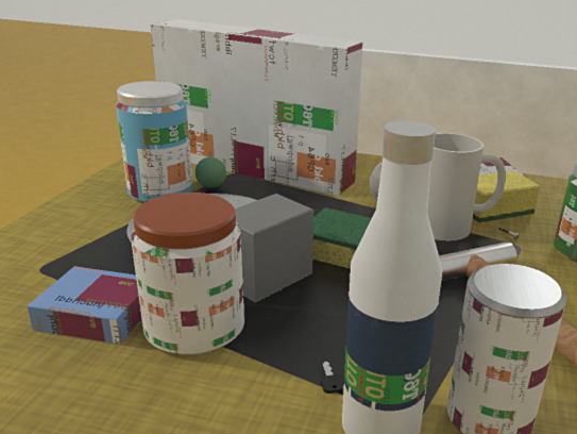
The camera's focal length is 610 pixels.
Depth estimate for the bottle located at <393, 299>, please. 14.5 inches
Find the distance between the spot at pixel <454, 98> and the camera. 43.6 inches
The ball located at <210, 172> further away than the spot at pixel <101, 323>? Yes
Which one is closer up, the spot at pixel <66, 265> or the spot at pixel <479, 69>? The spot at pixel <66, 265>
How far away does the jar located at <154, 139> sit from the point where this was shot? 30.3 inches
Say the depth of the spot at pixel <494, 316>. 15.1 inches
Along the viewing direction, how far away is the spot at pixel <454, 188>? 27.3 inches
